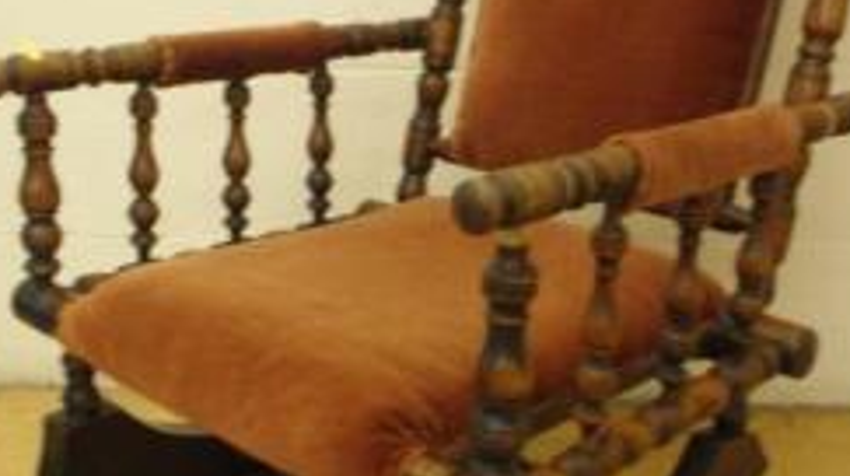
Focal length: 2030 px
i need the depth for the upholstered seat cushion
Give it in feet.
4.7 feet
